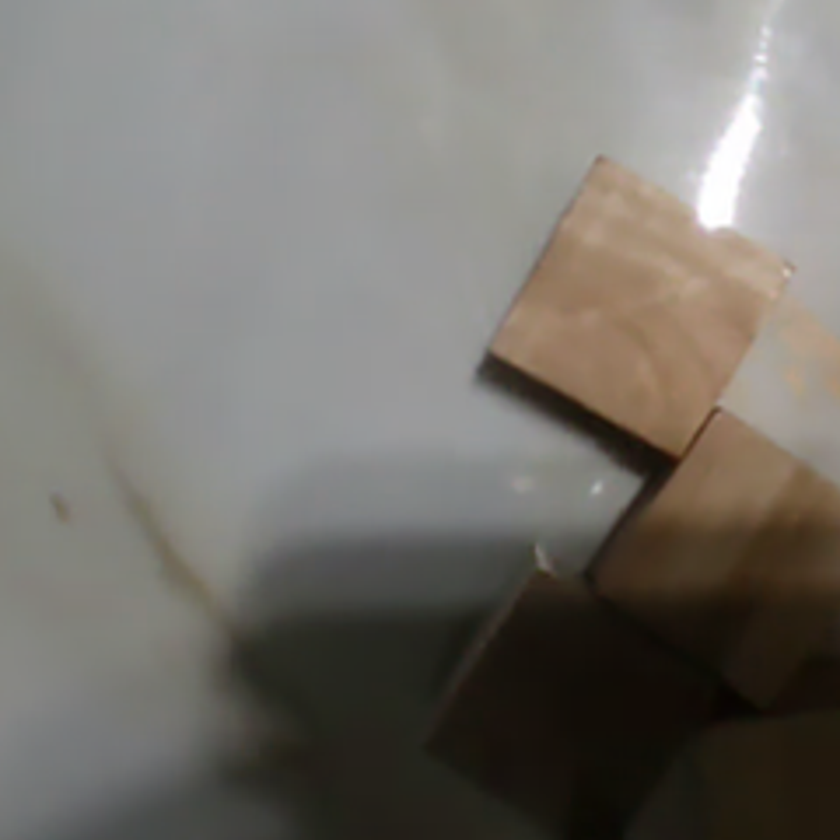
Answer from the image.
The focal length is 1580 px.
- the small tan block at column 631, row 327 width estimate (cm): 2.9
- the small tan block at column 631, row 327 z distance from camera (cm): 20.6
